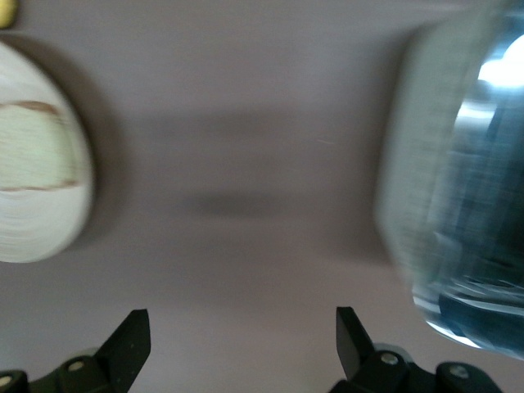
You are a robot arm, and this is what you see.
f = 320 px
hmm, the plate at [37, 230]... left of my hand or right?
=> Left
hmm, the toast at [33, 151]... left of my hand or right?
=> Left
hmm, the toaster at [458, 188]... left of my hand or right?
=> Right
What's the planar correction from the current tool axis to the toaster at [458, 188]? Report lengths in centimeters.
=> 14.2 cm right, 6.0 cm up
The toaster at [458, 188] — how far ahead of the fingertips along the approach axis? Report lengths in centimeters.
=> 5.3 cm
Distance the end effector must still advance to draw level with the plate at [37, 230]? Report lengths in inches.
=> 11.6 in
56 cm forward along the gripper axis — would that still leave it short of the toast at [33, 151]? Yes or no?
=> No
